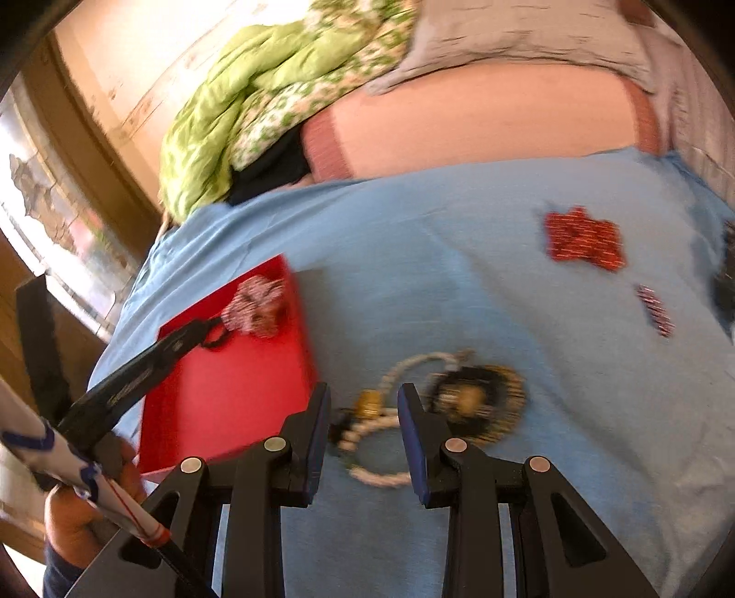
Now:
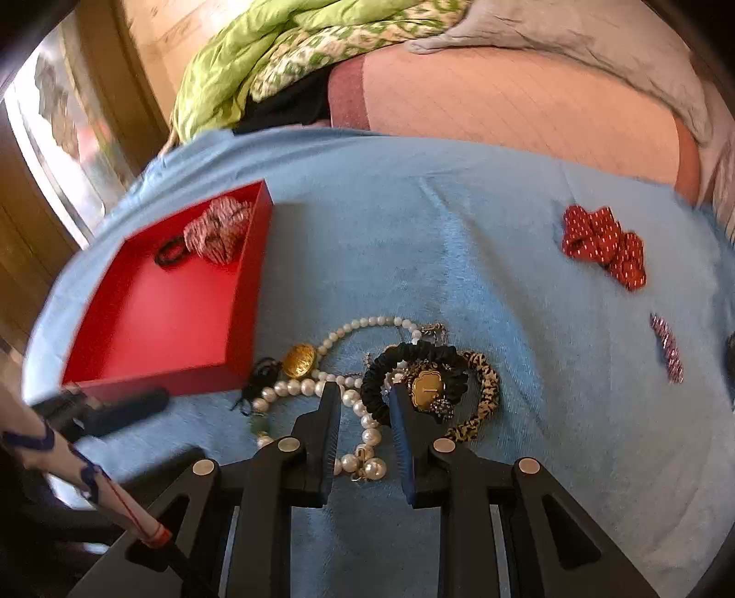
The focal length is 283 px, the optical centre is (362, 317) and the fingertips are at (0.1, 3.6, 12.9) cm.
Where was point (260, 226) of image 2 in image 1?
[295, 298]
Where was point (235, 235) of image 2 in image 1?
[277, 310]
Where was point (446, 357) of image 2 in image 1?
[483, 374]
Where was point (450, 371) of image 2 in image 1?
[486, 384]
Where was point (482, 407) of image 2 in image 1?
[513, 404]
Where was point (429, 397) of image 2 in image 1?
[474, 406]
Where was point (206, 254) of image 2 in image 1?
[252, 331]
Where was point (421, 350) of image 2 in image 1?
[461, 374]
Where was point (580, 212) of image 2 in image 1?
[558, 219]
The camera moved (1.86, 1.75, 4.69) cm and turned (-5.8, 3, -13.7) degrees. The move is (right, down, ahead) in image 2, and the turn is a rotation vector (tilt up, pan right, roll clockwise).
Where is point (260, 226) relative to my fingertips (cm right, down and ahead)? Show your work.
Match in image 1: (295, 298)
Lens distortion: too large to triangulate
Estimated depth ≈ 25.2 cm
Right of the camera ≈ -9.9 cm
Down from the camera ≈ -8.8 cm
Offset = (right, down, depth) − fingertips = (-9.9, -8.8, 25.2) − (0.1, 3.6, 12.9) = (-10.0, -12.4, 12.3) cm
Between the fingers? no
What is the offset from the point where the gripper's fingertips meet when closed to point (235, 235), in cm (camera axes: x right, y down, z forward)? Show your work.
Match in image 1: (277, 310)
Lens distortion: too large to triangulate
Estimated depth ≈ 25.1 cm
Right of the camera ≈ -12.5 cm
Down from the camera ≈ -8.1 cm
Offset = (right, down, depth) − fingertips = (-12.5, -8.1, 25.1) − (0.1, 3.6, 12.9) = (-12.6, -11.7, 12.2) cm
Between the fingers? no
